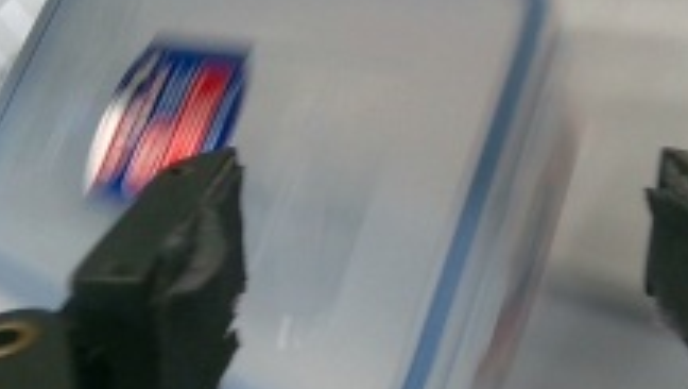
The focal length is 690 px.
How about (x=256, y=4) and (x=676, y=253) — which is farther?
(x=256, y=4)

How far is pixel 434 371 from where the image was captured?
0.138 meters

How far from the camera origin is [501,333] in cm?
20.5

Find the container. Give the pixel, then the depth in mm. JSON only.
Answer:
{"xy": [351, 113], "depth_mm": 167}

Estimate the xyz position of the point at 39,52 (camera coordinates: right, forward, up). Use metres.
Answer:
(-0.105, 0.244, 0.049)

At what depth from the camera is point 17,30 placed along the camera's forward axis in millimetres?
445

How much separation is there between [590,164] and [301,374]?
0.390 feet

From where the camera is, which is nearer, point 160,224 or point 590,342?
point 160,224

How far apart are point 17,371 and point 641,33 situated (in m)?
0.232

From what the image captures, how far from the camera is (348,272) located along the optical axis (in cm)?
15.5

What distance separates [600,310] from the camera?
196 millimetres

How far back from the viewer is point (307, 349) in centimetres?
15.3

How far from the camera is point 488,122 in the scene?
5.84 inches

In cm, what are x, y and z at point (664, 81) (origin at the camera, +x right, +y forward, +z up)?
(10.7, 22.3, 3.8)

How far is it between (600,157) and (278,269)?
0.114 metres

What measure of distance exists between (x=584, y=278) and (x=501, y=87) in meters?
0.079

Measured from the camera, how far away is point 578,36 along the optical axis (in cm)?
24.9

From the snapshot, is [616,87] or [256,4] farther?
[616,87]
